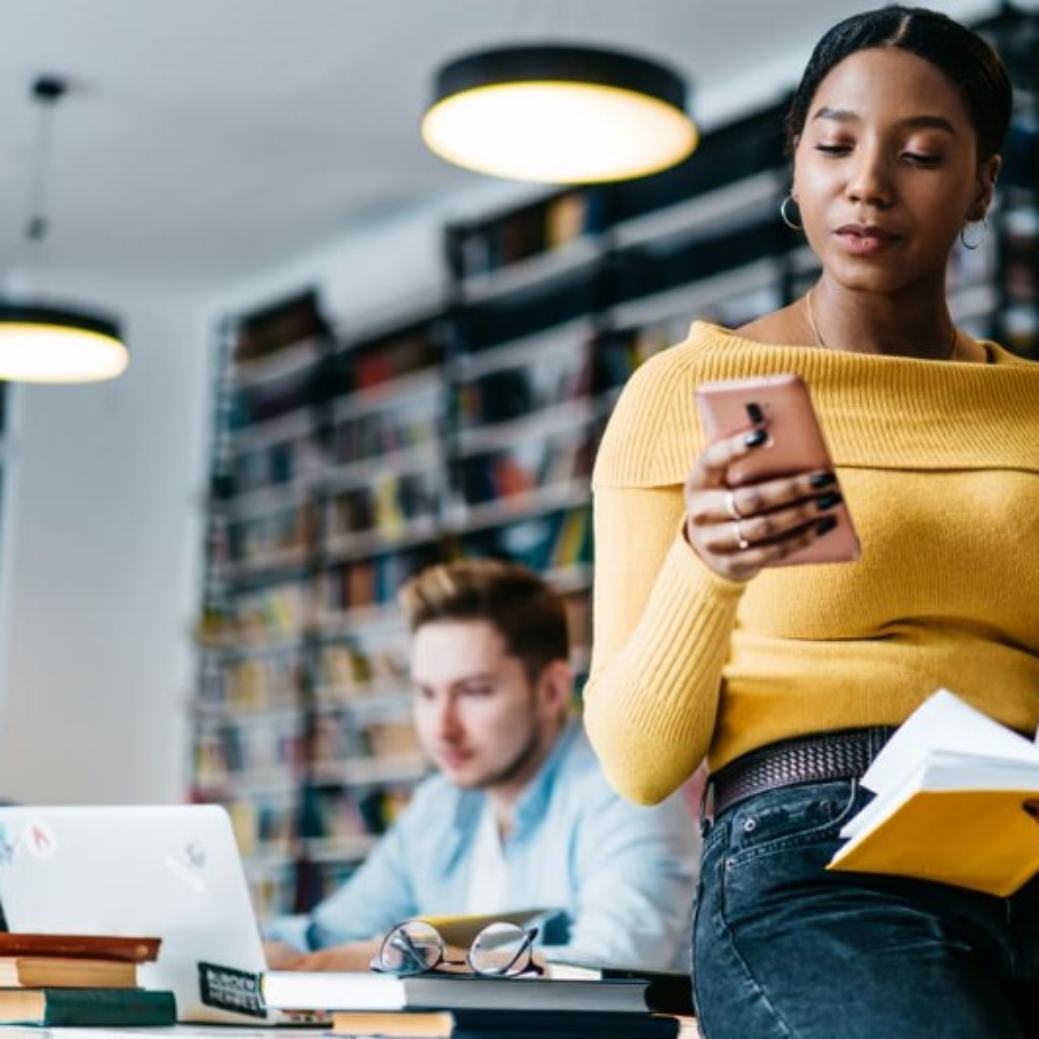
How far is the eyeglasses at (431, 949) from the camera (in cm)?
151.0
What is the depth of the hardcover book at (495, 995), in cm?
150.1
